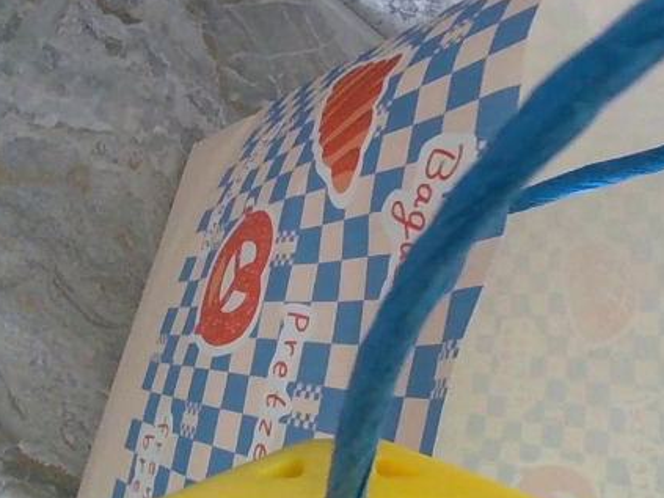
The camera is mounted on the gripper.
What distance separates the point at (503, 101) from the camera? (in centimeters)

Roughly 14.1 cm from the viewpoint.

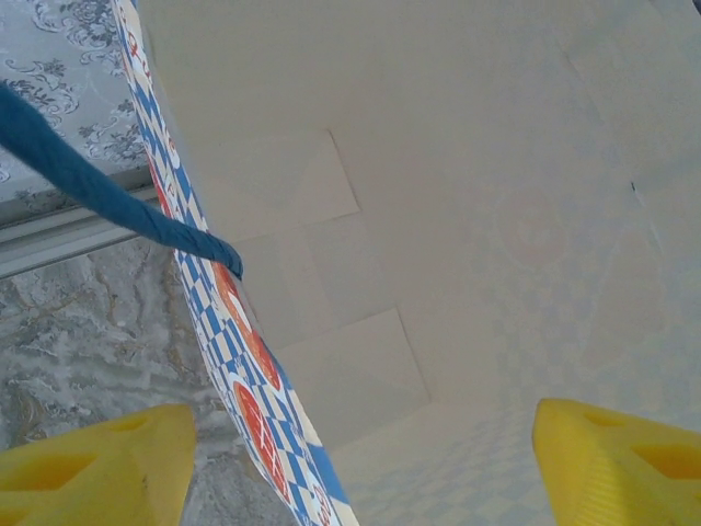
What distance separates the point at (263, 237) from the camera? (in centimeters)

Roughly 37.4 cm from the viewpoint.

